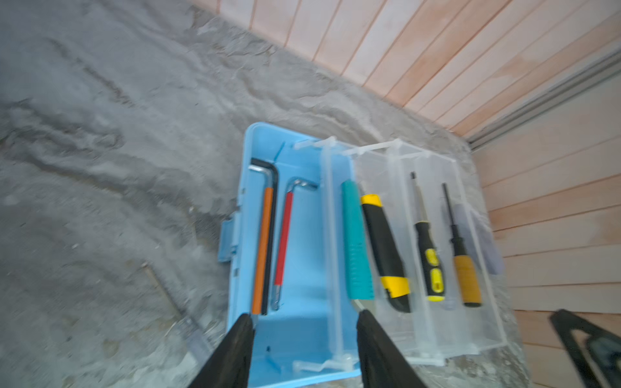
To crop the orange-and-black hex key at (x=264, y=235) out of this picture while leaving the yellow-black cutter in, which edge, left or right, should the crop come from?
left
Along the camera's left-right direction, which way would the orange-and-black hex key at (x=264, y=235) have to move to get farther from the yellow-black cutter: right or left?
left
